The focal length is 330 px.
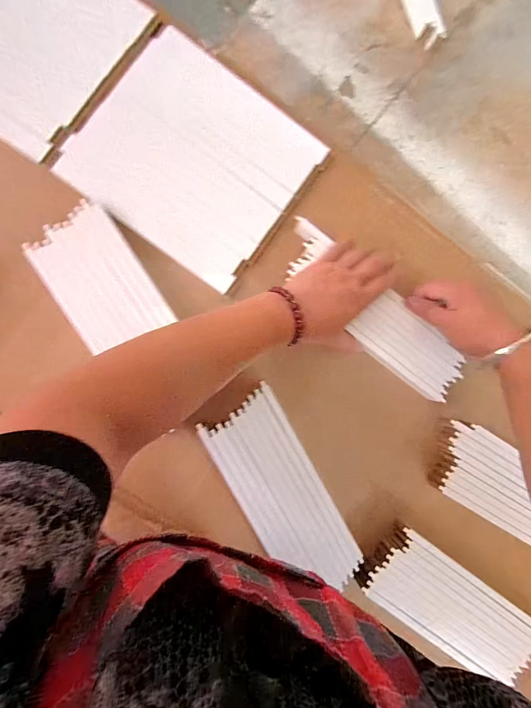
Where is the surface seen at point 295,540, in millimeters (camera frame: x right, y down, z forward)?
(34, 214, 381)

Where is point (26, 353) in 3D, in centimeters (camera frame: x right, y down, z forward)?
(-25.6, 0.0, 35.5)

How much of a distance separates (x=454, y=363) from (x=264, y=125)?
14.53 inches

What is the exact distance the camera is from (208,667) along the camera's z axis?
0.161 meters

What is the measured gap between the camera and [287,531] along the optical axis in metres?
0.380

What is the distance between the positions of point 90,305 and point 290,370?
233 mm

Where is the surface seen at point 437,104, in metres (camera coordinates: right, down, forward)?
(0.228, -0.331, 0.440)

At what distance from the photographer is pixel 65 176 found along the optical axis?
14.31 inches

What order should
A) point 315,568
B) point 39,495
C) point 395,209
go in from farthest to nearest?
1. point 395,209
2. point 315,568
3. point 39,495

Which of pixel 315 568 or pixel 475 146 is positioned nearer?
pixel 315 568

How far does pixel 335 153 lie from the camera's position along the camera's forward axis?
16.38 inches

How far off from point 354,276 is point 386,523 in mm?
306

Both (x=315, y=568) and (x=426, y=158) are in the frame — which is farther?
(x=426, y=158)

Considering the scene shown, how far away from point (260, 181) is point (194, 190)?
79 mm

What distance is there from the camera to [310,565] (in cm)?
38.0

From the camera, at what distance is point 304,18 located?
0.420 metres

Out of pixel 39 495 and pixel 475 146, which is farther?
pixel 475 146

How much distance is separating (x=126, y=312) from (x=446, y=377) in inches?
15.06

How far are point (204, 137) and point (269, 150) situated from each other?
7.8 centimetres

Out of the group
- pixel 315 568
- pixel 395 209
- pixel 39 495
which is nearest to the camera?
pixel 39 495

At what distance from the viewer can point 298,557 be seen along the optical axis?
37.9cm

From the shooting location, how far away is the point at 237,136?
1.294ft

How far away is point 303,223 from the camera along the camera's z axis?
15.12 inches
